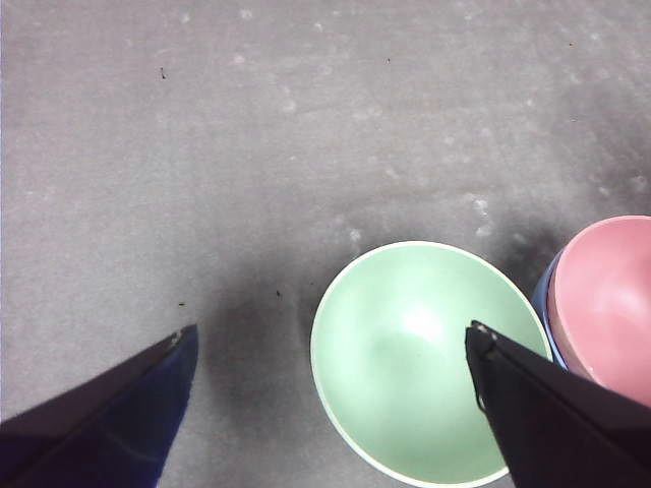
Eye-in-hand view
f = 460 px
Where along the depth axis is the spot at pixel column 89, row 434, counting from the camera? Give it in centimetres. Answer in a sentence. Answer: From where the picture was taken, the spot at pixel column 89, row 434 is about 8.2 cm away.
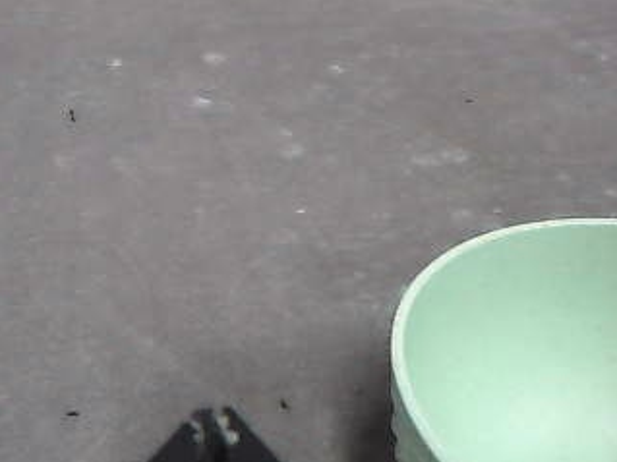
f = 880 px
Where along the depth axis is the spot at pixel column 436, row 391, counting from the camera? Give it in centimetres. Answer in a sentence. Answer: From where the picture was taken, the spot at pixel column 436, row 391 is about 25.0 cm away.
